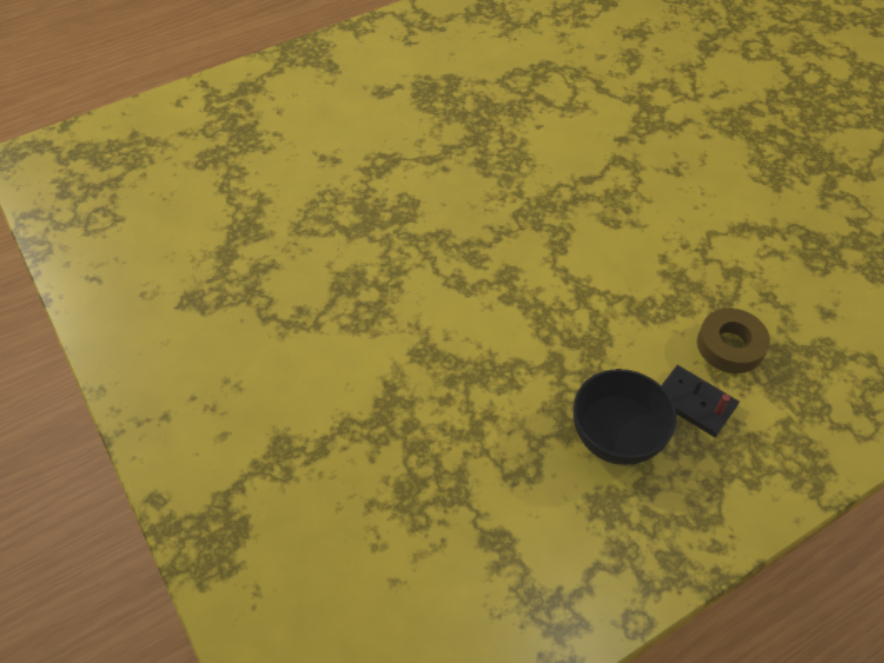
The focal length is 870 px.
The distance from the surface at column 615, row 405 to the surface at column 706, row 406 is 8.6 cm.
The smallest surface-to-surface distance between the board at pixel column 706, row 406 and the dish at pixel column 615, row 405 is 1.1 cm.
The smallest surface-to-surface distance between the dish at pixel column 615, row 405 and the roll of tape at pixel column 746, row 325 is 8.0 cm.
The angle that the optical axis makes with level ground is 54 deg.
